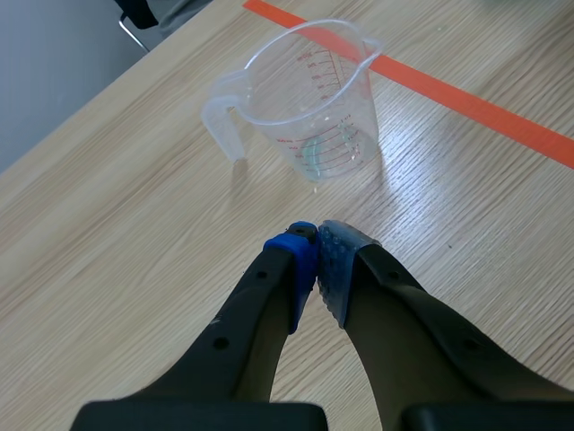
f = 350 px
Could you tell me how far apart the spot at (206,88) and the spot at (358,276) really are?
Around 36.6 centimetres
Let me know the depth of the spot at (249,290).
Around 8.1 centimetres
Please give distance of the spot at (490,239) from the spot at (72,405).
Around 32.4 centimetres
I'd like the distance from the camera to the spot at (133,274).
Around 30.8 centimetres
